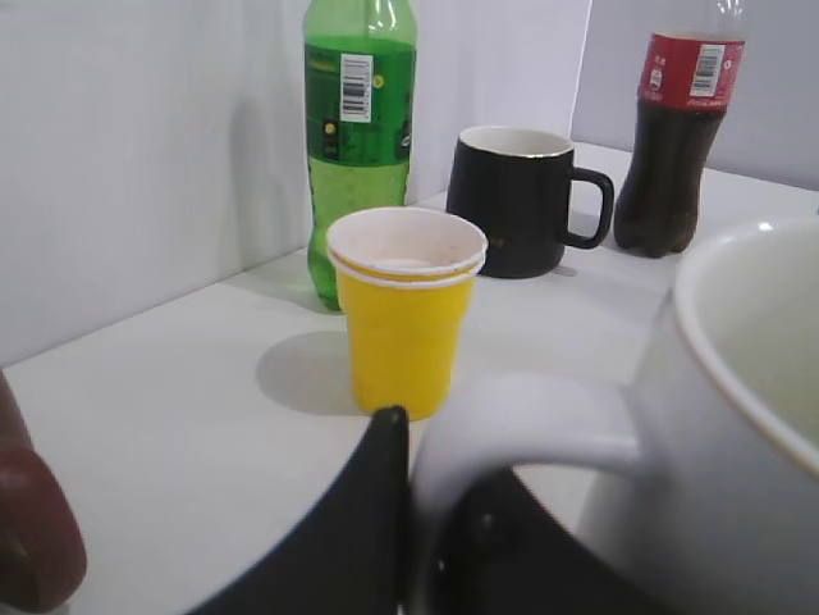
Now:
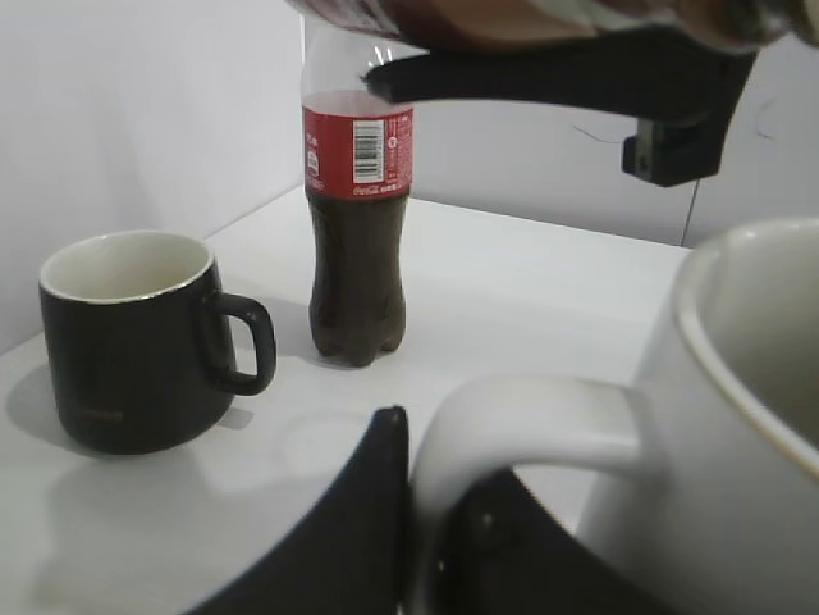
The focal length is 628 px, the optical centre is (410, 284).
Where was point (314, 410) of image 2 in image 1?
[623, 276]
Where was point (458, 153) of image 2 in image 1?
hidden
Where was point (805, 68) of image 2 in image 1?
out of view
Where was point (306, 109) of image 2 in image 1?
[658, 36]
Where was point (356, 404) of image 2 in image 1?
[657, 278]
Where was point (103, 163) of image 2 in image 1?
[457, 88]
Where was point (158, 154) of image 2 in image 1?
[486, 90]
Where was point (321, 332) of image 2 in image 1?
[624, 228]
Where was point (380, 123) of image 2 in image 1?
[722, 47]
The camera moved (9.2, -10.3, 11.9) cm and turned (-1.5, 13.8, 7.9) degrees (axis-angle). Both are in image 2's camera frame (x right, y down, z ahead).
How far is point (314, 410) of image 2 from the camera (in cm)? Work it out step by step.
Same point in image 1: (623, 276)
Lens distortion: small
With the camera's turn undone = (623, 276) rotated by (1.5, -13.8, -7.9) degrees = (461, 243)
Parallax in y = 243 - 410 = -167 px
Pixels from centre = 243 - 284 = -41 px
Depth = (focal length * move down - pixels from centre * move ahead) / parallax = (628 * (-10.3) - (-41) * 11.9) / (-167) = (-6468.4 - (-487.9)) / (-167) = -5980.5 / (-167) = 35.8 cm
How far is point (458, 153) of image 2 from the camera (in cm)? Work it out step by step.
Same point in image 1: hidden, so can't triangulate
Estimated depth: about 65.0 cm
